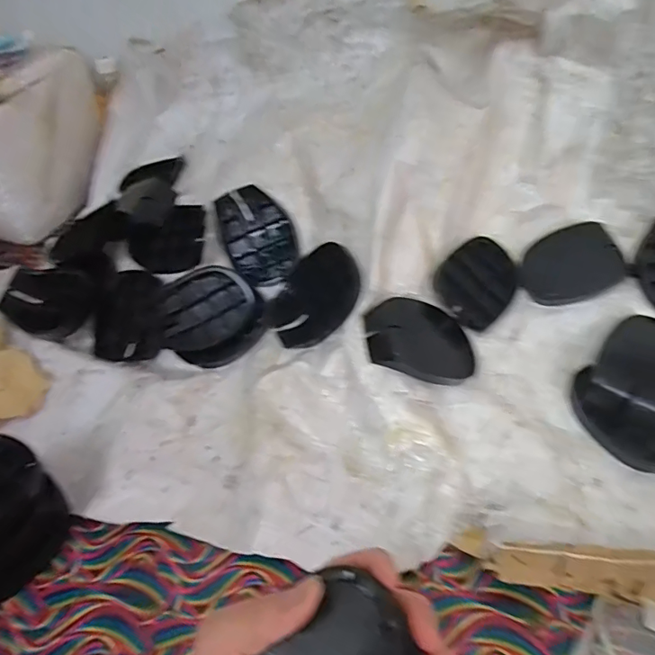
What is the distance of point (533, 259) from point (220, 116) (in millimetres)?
516

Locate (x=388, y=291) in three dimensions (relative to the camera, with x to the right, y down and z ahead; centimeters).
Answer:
(6.5, -3.8, 54.3)

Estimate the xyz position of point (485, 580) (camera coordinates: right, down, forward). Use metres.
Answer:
(0.133, 0.213, 0.425)

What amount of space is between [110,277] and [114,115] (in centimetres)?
34.0

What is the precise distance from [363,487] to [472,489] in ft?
0.332

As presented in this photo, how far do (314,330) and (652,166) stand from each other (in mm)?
419

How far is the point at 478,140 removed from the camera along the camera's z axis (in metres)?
0.561

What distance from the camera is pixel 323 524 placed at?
44.8 centimetres

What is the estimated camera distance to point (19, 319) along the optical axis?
2.051 ft

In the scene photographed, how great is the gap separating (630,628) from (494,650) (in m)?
0.107

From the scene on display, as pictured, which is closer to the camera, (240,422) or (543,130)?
(240,422)

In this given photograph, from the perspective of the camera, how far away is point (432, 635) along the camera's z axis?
24.4cm

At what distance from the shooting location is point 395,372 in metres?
0.504

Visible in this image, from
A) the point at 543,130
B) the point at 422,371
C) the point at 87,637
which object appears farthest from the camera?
the point at 543,130

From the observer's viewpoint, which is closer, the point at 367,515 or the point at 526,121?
the point at 367,515

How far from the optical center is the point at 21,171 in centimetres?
76.6

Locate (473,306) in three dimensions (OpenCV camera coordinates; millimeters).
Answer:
(165, -24, 570)

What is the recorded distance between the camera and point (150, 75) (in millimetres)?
810

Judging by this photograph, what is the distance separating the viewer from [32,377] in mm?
585

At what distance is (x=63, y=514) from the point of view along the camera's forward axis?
1.519 ft

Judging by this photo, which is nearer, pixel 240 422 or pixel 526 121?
pixel 240 422

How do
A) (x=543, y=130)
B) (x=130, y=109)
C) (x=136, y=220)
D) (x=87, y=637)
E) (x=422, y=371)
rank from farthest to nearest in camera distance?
(x=130, y=109), (x=136, y=220), (x=543, y=130), (x=422, y=371), (x=87, y=637)

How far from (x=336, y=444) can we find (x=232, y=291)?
0.227 metres
